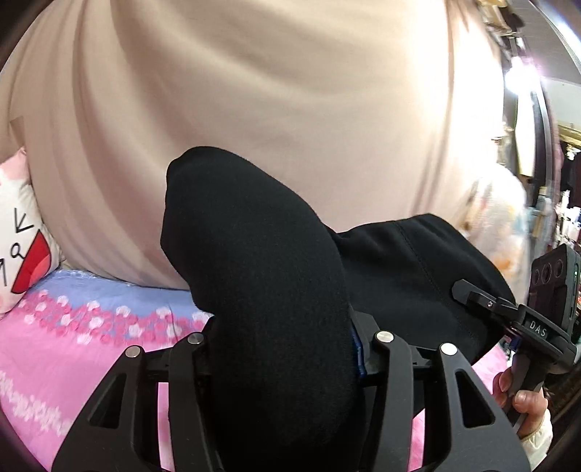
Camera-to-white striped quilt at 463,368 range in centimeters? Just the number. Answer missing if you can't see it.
missing

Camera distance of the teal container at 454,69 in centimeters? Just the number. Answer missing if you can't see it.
missing

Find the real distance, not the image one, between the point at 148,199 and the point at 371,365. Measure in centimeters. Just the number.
40.5

